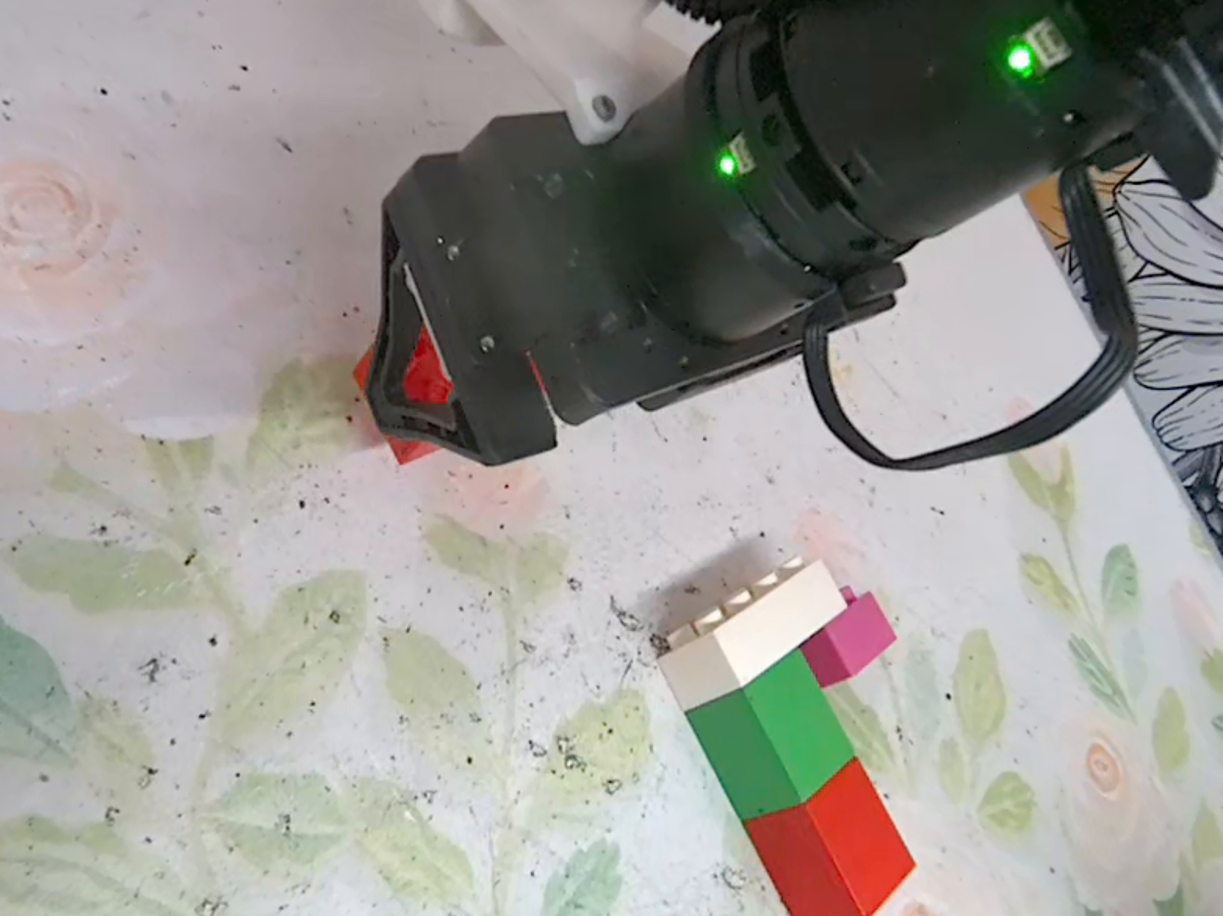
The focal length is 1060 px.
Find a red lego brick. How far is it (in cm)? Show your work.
Pixel: (833, 854)
Endpoints: (775, 885), (889, 824)
Size in pixels = sqrt((889 - 775)**2 + (885 - 824)**2) = 129 px
Actual size ~ 4.2 cm
Depth = focal length * actual size / size in pixels = 1060 * 4.2 / 129 = 34.5 cm
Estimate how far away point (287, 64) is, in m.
0.383
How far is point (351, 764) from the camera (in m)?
0.294
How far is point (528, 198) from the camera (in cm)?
23.3
